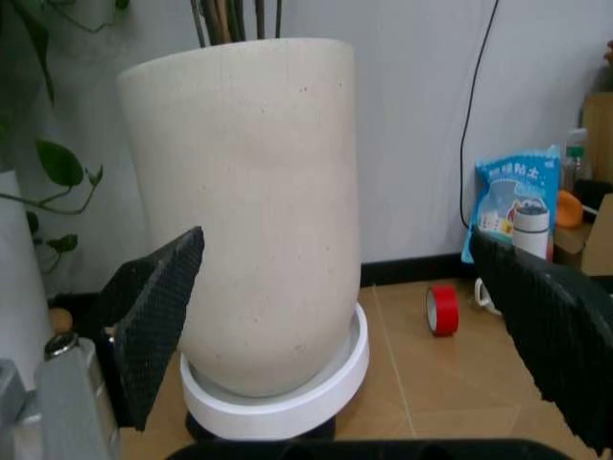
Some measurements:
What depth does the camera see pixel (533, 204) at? ~69.9 cm.
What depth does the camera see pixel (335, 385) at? ~52.1 cm.
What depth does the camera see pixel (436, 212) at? ~95.6 cm.
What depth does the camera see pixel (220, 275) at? ~43.6 cm.
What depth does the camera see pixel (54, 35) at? ~88.6 cm.
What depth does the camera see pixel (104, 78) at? ~92.2 cm.
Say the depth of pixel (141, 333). ~7.8 cm.
